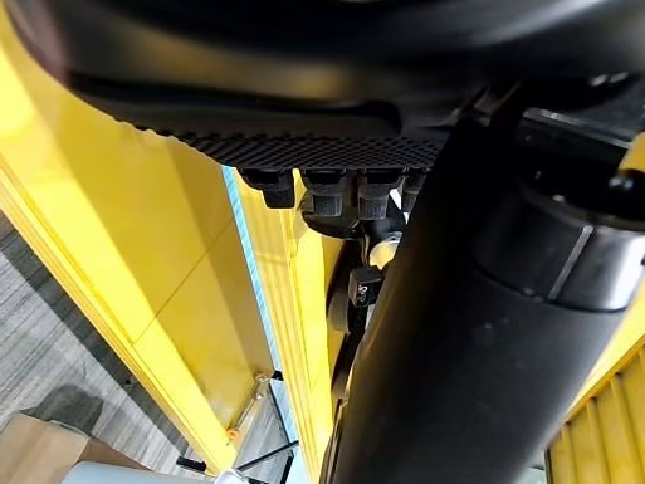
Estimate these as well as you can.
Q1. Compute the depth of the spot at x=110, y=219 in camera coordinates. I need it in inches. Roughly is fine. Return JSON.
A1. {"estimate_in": 30}

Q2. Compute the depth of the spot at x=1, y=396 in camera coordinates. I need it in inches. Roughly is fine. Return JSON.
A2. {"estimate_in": 29}

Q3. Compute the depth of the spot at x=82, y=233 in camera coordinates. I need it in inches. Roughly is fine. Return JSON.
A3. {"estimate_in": 28}

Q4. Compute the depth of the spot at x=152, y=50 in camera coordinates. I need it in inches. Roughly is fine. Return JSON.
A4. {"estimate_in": 3}

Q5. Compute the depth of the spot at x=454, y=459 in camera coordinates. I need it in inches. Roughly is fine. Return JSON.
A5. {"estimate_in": 3}

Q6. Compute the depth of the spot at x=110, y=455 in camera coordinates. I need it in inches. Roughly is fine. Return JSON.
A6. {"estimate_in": 29}

